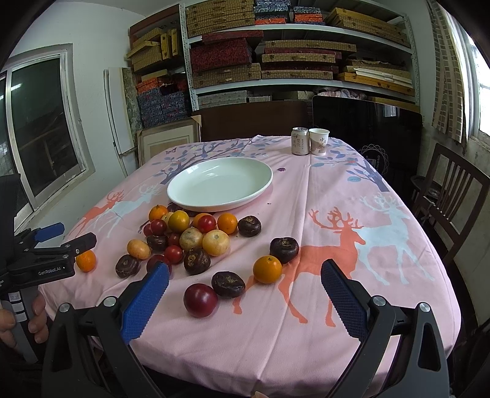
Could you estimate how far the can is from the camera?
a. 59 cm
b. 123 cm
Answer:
a. 59 cm
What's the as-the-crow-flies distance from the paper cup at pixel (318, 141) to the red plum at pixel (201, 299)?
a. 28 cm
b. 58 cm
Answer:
b. 58 cm
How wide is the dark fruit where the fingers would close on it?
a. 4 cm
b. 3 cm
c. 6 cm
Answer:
a. 4 cm
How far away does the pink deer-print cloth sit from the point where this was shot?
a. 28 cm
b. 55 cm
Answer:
a. 28 cm
